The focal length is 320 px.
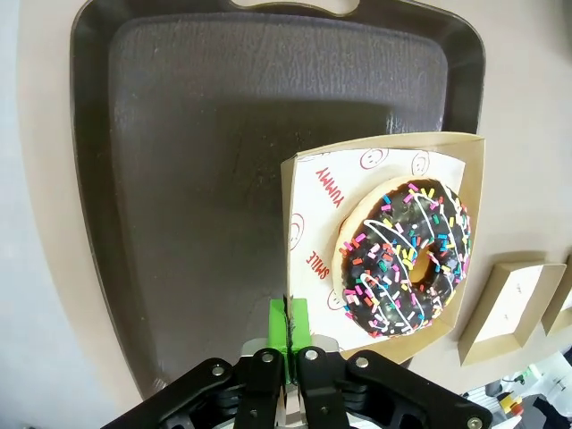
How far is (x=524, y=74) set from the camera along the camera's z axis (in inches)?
8.77

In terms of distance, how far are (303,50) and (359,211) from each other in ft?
0.407

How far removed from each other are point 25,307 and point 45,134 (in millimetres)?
193

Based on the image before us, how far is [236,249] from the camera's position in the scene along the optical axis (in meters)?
0.253

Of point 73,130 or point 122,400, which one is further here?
point 122,400

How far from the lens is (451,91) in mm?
218

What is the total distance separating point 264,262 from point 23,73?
253 mm

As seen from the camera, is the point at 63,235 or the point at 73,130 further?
the point at 63,235

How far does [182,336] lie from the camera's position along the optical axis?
0.284 m

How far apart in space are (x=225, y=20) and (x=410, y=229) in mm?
174

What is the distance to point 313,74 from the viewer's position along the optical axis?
0.679ft

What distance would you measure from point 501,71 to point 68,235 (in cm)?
40.3

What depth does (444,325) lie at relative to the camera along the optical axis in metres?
0.204

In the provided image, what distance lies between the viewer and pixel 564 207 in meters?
0.294

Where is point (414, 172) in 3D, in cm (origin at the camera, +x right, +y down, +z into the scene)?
(6.8, -2.5, 16.1)

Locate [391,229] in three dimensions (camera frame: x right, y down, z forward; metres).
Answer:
(0.050, 0.005, 0.148)

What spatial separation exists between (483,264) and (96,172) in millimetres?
372

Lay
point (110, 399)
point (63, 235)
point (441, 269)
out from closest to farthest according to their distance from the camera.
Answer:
point (441, 269), point (63, 235), point (110, 399)

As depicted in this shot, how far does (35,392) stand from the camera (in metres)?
0.318

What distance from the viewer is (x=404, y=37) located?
202 mm

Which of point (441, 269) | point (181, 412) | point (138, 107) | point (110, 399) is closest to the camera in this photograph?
point (181, 412)

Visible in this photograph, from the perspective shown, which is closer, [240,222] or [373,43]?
[373,43]

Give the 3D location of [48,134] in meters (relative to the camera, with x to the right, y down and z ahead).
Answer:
(-0.183, -0.065, 0.197)
